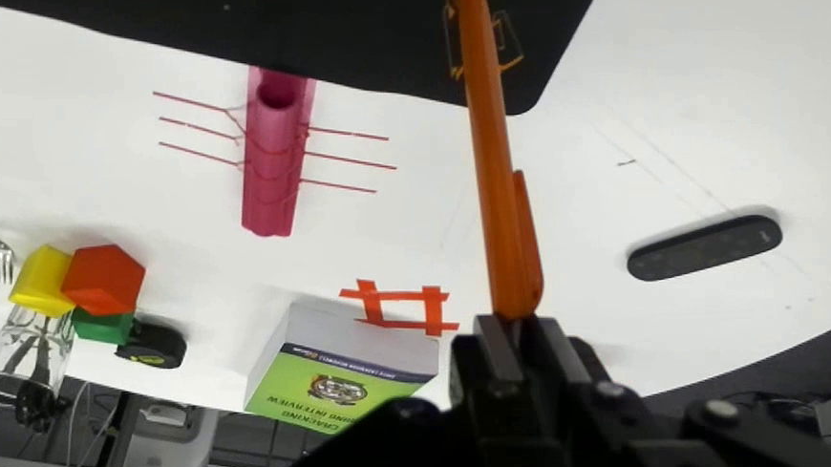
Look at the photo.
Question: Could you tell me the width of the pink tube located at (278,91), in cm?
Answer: 4.2 centimetres

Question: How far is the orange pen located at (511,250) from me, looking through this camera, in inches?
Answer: 6.8 inches

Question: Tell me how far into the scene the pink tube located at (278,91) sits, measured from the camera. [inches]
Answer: 16.9 inches

